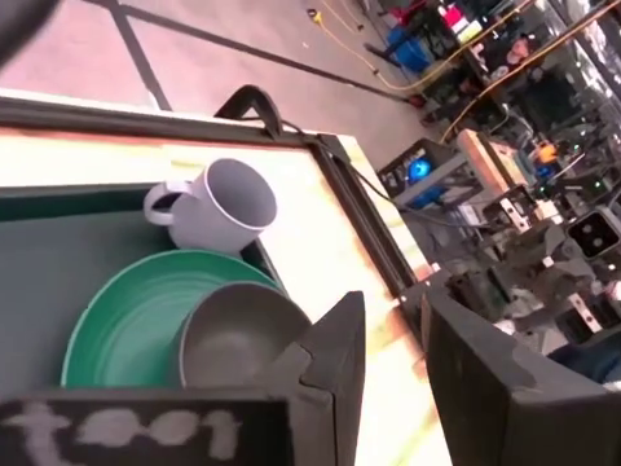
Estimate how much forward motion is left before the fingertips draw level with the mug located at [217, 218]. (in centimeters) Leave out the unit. 28.8
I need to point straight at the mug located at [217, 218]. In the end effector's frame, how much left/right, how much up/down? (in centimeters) 14.8 left, 6.5 down
